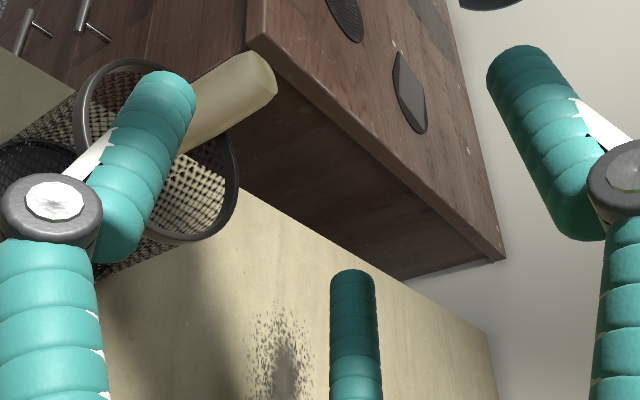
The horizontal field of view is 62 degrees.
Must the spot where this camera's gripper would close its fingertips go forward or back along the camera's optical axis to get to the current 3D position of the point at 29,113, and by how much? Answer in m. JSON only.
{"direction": "forward", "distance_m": 0.154}

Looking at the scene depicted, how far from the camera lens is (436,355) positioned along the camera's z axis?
613 mm

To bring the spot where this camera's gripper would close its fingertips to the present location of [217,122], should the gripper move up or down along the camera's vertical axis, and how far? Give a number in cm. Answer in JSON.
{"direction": "up", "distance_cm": 2.9}

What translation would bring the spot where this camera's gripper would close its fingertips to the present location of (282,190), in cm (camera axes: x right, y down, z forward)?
(-5.2, -0.7, 52.6)

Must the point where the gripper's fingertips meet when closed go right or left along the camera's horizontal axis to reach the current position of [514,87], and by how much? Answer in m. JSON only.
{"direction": "right", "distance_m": 0.032}

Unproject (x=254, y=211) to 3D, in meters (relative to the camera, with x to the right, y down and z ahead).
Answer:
(-0.052, 0.009, 0.419)

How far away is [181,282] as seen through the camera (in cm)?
33.3

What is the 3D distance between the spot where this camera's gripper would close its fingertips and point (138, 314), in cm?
21.2

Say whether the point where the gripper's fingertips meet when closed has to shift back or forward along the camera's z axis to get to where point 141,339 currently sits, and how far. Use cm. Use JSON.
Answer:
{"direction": "forward", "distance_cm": 16.5}

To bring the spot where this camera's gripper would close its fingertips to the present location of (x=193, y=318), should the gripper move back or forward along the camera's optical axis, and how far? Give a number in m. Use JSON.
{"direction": "forward", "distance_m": 0.201}

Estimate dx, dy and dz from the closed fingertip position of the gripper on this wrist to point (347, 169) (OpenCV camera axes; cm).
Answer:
(2.6, -3.1, 49.1)

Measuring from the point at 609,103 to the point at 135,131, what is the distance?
0.900 m

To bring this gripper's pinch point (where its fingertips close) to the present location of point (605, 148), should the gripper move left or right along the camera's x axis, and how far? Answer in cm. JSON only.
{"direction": "right", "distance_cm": 3.8}

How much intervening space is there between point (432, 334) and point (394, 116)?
10.23 inches

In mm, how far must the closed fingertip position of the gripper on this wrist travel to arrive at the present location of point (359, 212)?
584

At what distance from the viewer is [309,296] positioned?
442 millimetres

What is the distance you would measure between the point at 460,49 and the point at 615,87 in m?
0.318

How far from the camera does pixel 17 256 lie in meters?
0.073

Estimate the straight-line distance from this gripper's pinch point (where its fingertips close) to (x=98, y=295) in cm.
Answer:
20.4

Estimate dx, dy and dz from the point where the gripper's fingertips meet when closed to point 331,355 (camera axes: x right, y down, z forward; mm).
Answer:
(-3, 46, 13)
